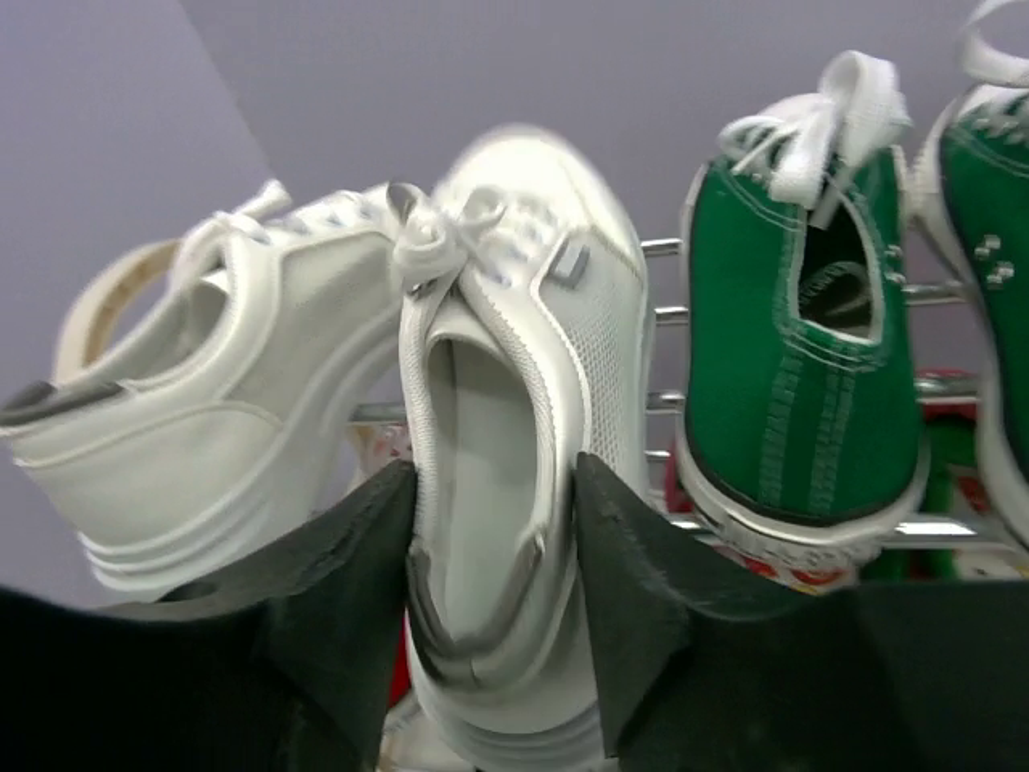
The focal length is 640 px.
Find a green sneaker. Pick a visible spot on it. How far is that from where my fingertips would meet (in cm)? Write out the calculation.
Where the fingertips would meet: pixel (495, 473), depth ≈ 14.9 cm
Green sneaker: pixel (801, 459), depth ≈ 14.7 cm
Forward = object depth - fingertip depth = 14.7 - 14.9 = -0.2 cm
Right of the fingertips ≈ 7.1 cm
Down from the fingertips ≈ -0.3 cm
Straight-line distance = √(forward² + right² + down²) = √((-0.2)² + 7.1² + (-0.3)²) = 7.1 cm
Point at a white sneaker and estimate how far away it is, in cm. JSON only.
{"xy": [526, 322], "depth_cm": 14.8}
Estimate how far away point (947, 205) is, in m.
0.223
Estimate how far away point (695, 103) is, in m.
0.369
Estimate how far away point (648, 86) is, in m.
0.374
